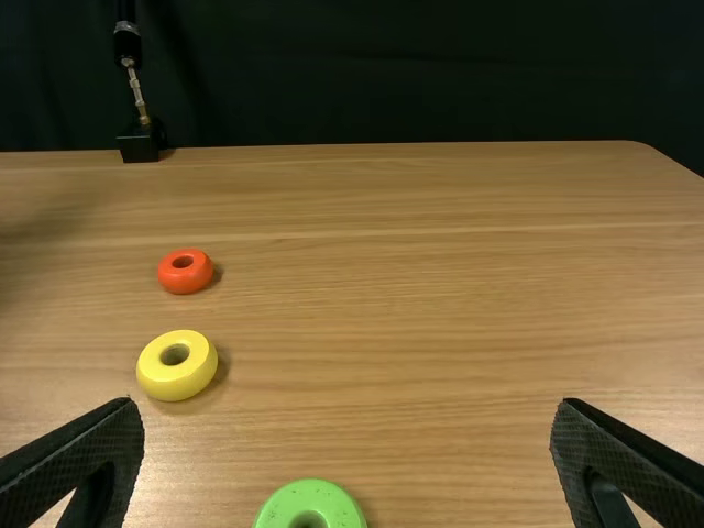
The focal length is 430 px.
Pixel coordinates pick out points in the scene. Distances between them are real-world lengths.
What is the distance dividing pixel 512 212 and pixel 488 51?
28.8 cm

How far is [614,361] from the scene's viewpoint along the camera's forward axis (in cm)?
28.9

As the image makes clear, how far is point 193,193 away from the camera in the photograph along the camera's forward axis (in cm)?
48.5

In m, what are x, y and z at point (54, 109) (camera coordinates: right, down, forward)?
(-0.467, -0.252, 0.680)

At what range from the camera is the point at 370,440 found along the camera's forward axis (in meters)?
0.243

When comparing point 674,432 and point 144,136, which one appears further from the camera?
point 144,136

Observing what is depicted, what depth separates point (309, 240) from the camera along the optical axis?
407mm

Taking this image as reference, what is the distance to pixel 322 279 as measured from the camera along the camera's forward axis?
36.0 cm

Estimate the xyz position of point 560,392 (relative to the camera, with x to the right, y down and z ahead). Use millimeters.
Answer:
(137, 80, 269)

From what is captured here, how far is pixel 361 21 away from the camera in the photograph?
58.5cm

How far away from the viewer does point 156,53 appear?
24.60 inches

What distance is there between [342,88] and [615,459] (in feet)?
2.102

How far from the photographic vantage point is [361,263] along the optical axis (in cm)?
37.7

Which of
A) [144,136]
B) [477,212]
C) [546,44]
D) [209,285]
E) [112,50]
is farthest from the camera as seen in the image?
[112,50]

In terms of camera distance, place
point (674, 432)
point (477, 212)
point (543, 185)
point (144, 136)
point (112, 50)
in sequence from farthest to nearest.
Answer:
point (112, 50)
point (144, 136)
point (543, 185)
point (477, 212)
point (674, 432)

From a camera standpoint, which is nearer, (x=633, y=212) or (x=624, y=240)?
(x=624, y=240)

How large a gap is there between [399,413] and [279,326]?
11.0 centimetres

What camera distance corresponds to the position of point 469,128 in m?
0.657

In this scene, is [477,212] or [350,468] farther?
[477,212]

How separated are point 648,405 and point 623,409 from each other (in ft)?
0.057

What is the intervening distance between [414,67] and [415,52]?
0.021 m

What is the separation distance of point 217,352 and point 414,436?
143 millimetres

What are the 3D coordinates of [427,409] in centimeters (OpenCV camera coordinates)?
(5.0, 8.8, 26.0)
